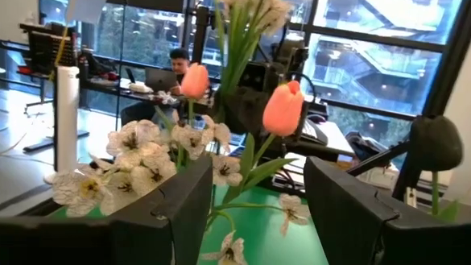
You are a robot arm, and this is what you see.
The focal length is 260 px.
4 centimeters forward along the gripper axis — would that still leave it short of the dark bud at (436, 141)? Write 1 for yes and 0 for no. 1
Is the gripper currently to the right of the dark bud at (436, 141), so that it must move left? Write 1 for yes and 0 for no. 0
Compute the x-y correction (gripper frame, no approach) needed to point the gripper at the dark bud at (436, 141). 14.7 centimeters to the right / 2.6 centimeters down
